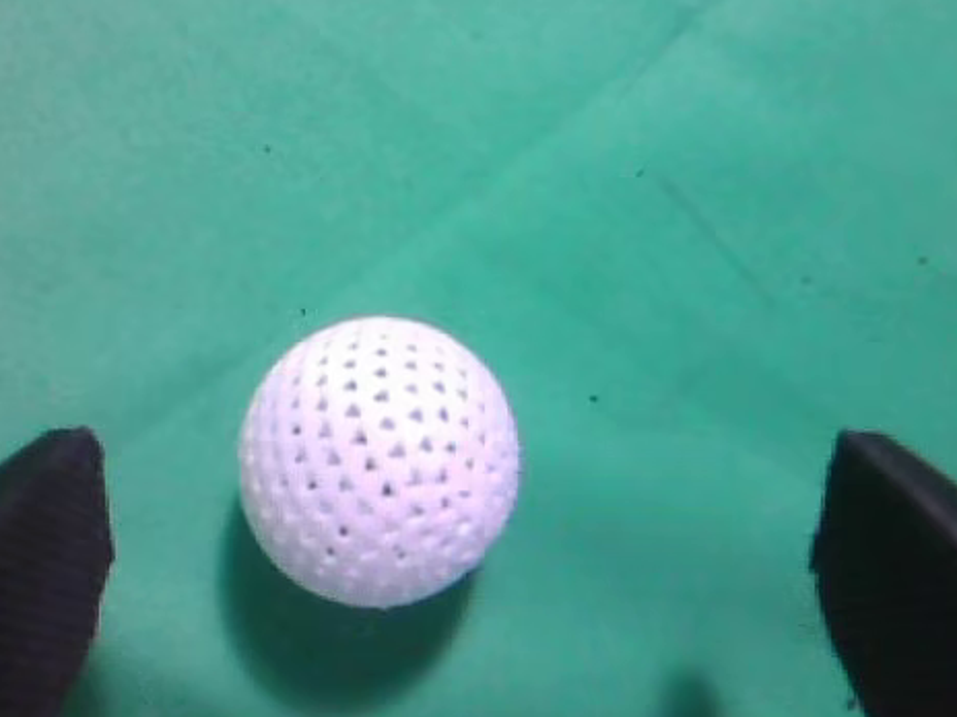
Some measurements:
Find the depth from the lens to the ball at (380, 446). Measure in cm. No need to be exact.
13
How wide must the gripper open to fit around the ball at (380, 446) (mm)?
38
